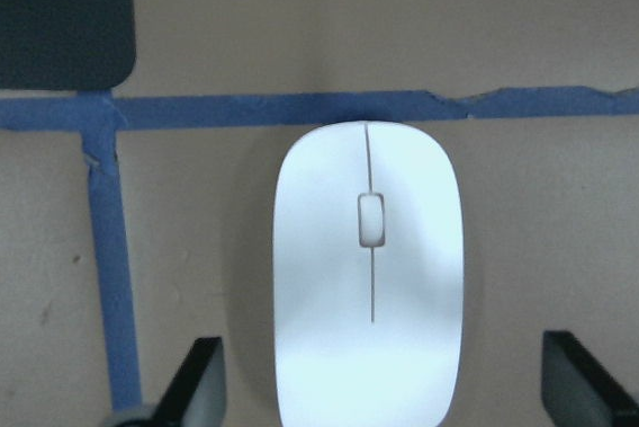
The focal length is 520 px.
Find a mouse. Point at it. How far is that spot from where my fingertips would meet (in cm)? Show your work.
Where the fingertips would meet: pixel (380, 348), depth: about 16.0 cm
Mouse: pixel (369, 227), depth: about 15.3 cm
Ahead = object depth - fingertip depth = 15.3 - 16.0 = -0.7 cm
Right of the fingertips: about -0.4 cm
Down from the fingertips: about -3.8 cm
Total distance = sqrt(ahead^2 + right^2 + down^2) = sqrt((-0.7)^2 + (-0.4)^2 + (-3.8)^2) = 3.9 cm
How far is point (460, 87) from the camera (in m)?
0.167
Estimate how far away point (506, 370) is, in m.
0.191
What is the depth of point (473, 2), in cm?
16.2
